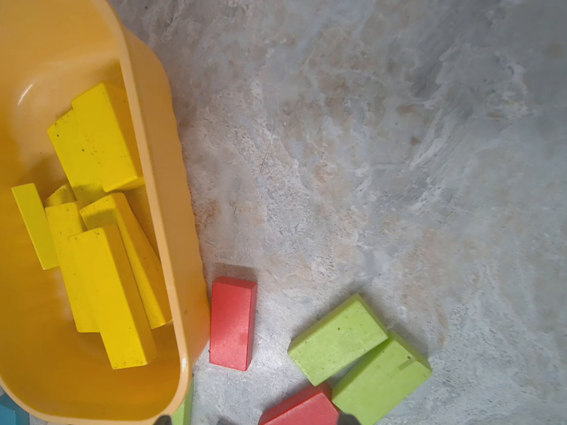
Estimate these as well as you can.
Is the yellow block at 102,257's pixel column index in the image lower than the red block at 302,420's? yes
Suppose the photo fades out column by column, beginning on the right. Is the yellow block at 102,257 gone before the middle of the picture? no
